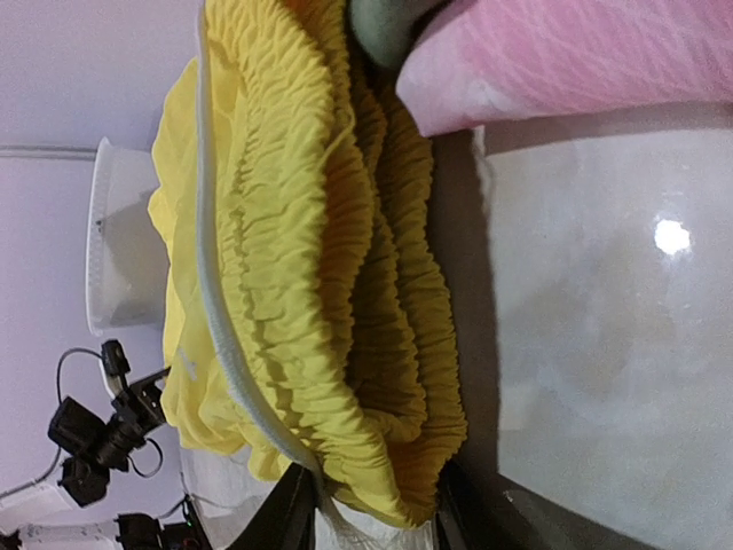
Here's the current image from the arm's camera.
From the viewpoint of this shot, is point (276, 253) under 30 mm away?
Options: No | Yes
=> No
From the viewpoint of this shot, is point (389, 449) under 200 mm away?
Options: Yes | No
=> Yes
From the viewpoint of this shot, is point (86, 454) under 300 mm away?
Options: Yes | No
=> No
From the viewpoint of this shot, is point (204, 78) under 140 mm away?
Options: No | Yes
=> Yes
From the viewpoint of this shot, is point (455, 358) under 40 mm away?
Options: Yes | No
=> No
